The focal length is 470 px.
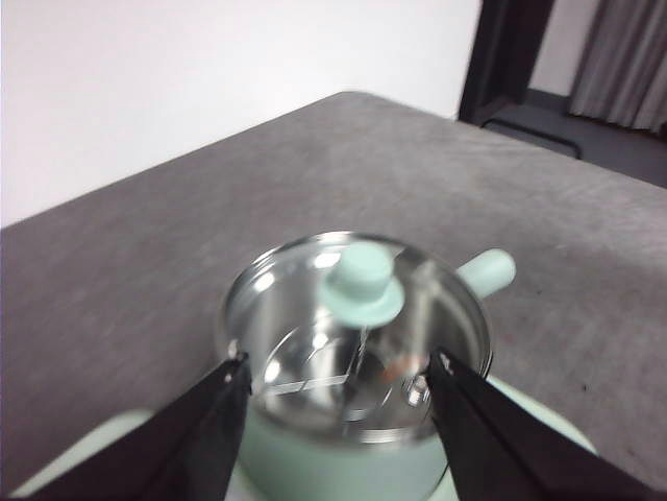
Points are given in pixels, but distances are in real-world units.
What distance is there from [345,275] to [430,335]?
0.330 ft

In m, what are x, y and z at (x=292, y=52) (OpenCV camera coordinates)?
(-0.085, -0.343, 0.821)

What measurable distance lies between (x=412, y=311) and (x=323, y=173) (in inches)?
16.54

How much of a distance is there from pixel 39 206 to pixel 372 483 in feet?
1.77

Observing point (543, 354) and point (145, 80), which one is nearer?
point (543, 354)

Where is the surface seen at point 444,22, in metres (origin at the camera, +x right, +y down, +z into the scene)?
(0.261, -0.579, 1.206)

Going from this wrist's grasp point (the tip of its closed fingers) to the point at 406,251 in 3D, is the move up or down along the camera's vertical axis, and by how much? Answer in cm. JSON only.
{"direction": "up", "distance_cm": 3.0}

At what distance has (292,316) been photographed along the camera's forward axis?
318 millimetres

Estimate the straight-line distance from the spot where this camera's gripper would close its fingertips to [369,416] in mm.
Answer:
197

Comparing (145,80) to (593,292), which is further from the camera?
(145,80)

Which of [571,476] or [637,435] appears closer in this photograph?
[571,476]

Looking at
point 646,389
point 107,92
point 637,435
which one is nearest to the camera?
point 637,435

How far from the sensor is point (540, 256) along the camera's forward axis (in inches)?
22.86

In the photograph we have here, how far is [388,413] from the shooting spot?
1.007 ft

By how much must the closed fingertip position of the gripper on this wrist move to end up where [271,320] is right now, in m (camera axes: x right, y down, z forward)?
(-0.046, 0.015, 0.183)

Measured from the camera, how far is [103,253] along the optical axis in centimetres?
53.2

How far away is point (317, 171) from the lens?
0.72 metres

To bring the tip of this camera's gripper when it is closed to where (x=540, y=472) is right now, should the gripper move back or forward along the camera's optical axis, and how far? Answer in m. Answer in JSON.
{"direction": "back", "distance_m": 0.053}

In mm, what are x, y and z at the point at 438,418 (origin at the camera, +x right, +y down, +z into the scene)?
(23, 40, 114)

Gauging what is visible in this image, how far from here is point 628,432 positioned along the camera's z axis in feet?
1.29

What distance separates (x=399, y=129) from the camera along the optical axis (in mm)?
860

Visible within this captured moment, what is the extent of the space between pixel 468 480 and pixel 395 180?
2.089 feet

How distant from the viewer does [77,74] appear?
54.4 cm

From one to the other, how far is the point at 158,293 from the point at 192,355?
95mm

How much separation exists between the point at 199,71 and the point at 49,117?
21.9 centimetres

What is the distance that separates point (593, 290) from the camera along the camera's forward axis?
0.54 meters

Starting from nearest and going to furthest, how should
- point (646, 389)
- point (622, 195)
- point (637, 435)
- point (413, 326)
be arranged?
point (413, 326) → point (637, 435) → point (646, 389) → point (622, 195)
